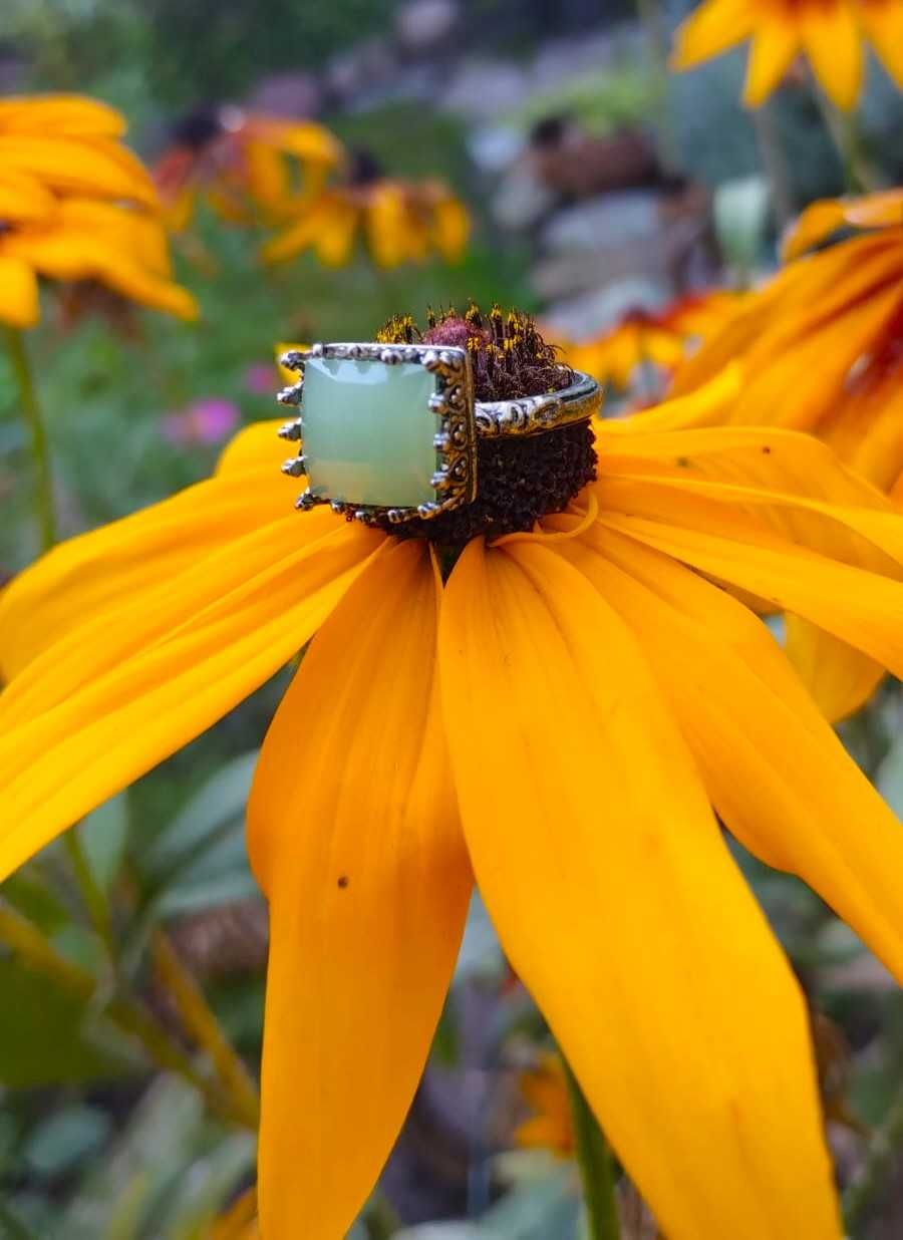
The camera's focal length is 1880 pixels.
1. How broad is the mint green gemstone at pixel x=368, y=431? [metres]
0.012 metres
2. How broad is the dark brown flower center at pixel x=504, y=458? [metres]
0.020 metres
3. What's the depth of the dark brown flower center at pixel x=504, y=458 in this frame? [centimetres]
15.7 centimetres
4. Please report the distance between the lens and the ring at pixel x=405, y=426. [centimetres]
15.1 centimetres
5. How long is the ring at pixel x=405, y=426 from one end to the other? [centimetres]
2.5 centimetres
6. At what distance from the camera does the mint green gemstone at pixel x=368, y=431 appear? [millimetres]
152 millimetres
